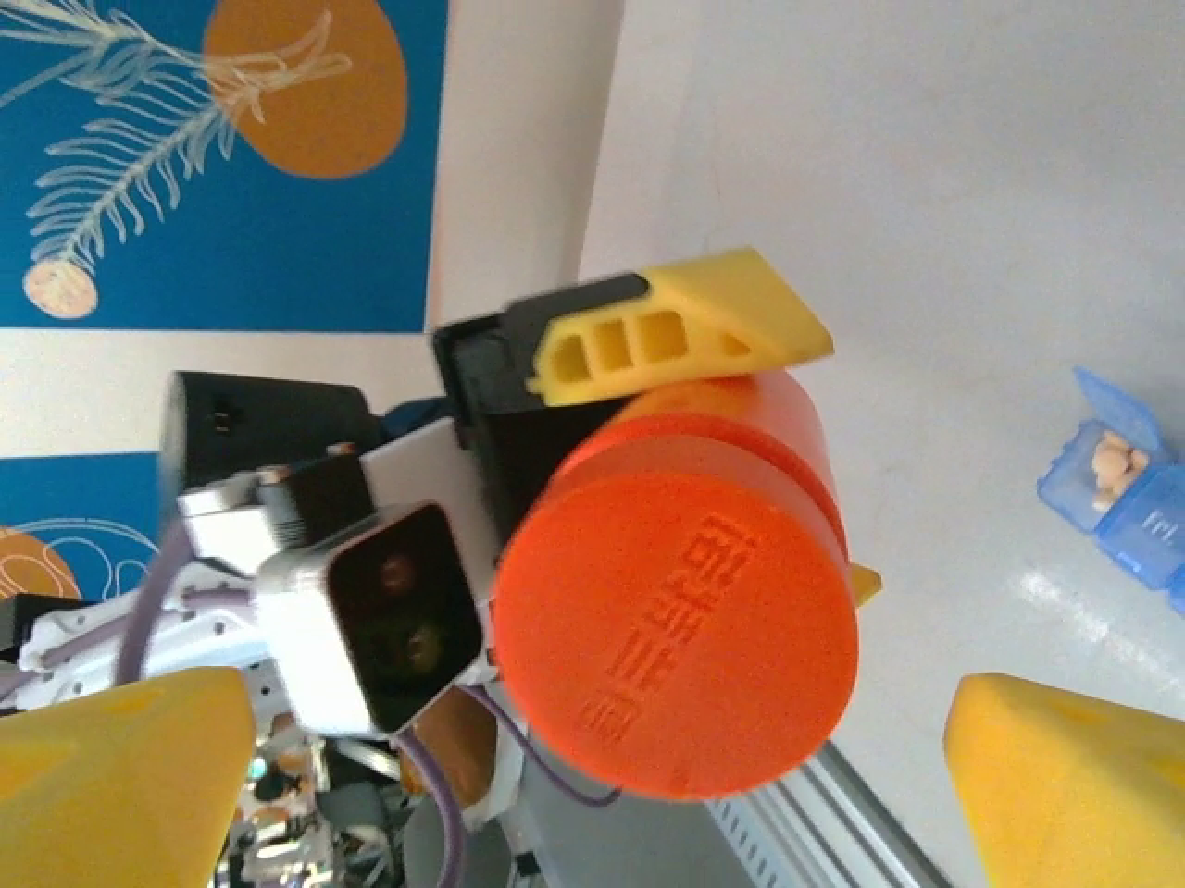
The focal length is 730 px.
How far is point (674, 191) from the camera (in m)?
0.548
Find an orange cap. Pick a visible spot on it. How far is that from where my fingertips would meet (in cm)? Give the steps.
Where the fingertips would meet: pixel (599, 703), depth ≈ 9.4 cm
Orange cap: pixel (676, 611), depth ≈ 9.5 cm
Forward = object depth - fingertip depth = 9.5 - 9.4 = 0.1 cm
Right of the fingertips ≈ 1.0 cm
Down from the fingertips ≈ -1.2 cm
Straight-line distance = √(forward² + right² + down²) = √(0.1² + 1.0² + (-1.2)²) = 1.6 cm
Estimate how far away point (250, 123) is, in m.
0.595
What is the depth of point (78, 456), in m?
0.661
